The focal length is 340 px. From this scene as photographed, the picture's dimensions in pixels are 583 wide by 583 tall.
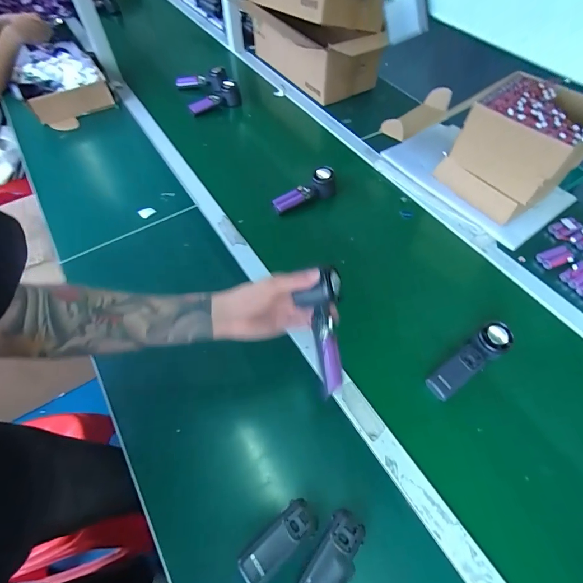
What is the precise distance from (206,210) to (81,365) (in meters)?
0.71

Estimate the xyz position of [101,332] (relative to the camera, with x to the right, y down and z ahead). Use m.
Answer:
(-0.214, 0.045, 0.400)

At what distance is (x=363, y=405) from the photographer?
556 mm

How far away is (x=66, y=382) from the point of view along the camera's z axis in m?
1.13

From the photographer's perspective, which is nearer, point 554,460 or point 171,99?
point 554,460

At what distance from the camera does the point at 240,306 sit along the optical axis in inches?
16.84

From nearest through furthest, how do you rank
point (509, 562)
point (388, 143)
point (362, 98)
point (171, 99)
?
point (509, 562), point (388, 143), point (362, 98), point (171, 99)

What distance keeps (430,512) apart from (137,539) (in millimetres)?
777

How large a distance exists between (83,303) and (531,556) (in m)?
0.68

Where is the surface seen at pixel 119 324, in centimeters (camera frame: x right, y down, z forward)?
(-19.7, 3.6, 40.4)

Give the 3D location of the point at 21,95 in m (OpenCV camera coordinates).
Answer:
(-0.705, -0.516, 0.890)

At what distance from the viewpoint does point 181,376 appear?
0.92m

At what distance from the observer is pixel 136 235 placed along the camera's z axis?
754 mm

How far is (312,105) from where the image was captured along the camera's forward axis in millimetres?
992

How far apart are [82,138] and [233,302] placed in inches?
34.51

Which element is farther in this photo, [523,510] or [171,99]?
[171,99]

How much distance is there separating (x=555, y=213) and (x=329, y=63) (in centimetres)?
70.5

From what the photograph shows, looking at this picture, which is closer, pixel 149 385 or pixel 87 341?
pixel 87 341

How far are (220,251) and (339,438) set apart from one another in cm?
56.8

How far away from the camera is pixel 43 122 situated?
935 mm

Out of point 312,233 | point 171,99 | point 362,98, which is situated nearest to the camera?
point 312,233

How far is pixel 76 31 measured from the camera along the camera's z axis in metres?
1.24

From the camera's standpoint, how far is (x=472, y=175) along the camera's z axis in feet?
2.40
